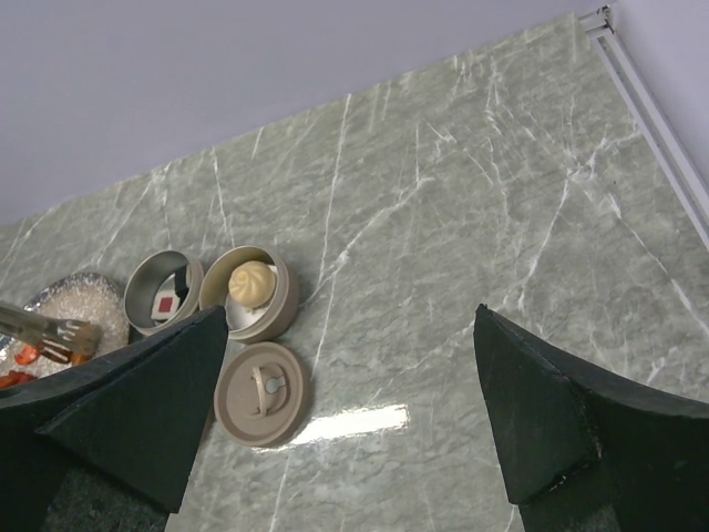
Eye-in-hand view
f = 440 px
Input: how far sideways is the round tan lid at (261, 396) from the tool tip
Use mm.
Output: left: 104 mm
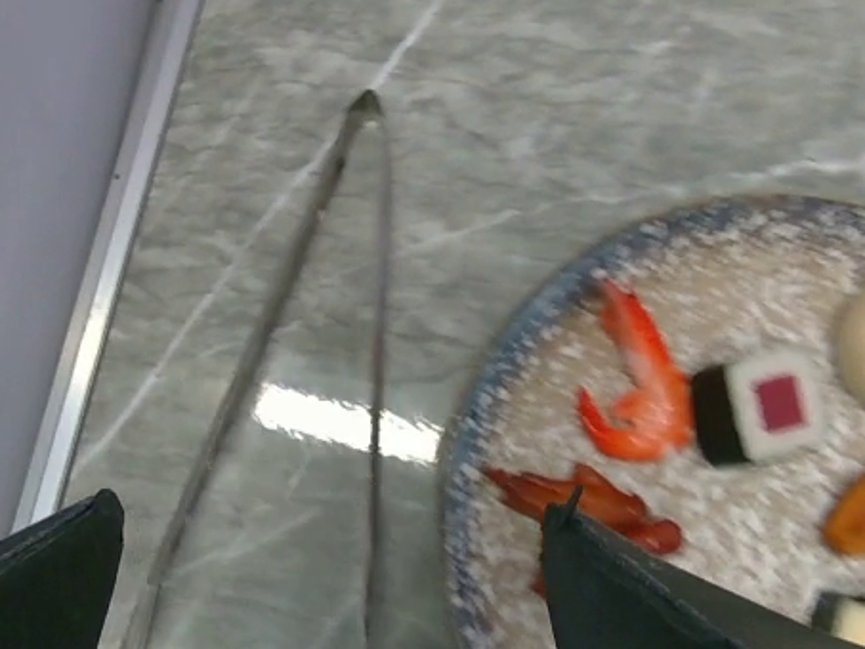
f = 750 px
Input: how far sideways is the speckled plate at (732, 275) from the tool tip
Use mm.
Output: right: 162 mm
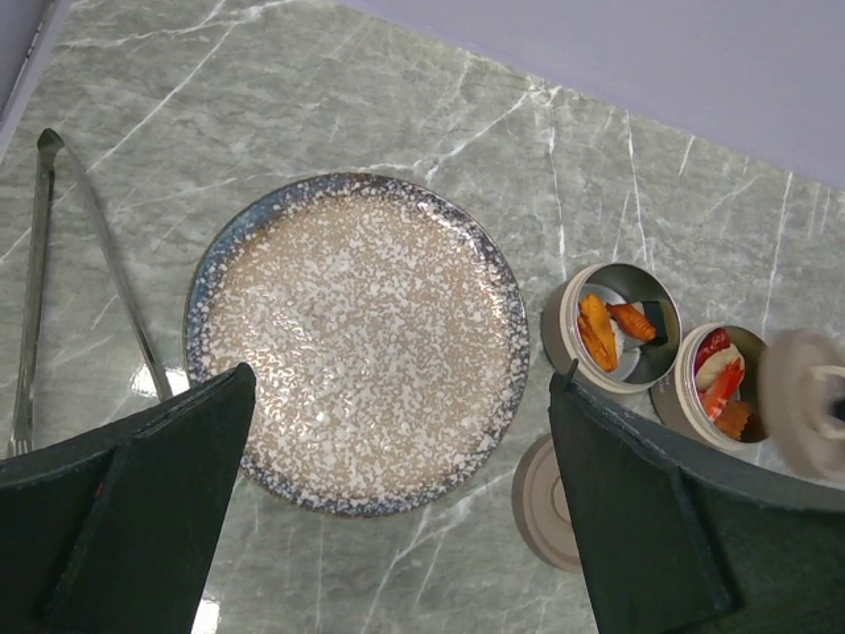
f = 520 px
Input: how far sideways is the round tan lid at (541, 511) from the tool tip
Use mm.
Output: right: 104 mm
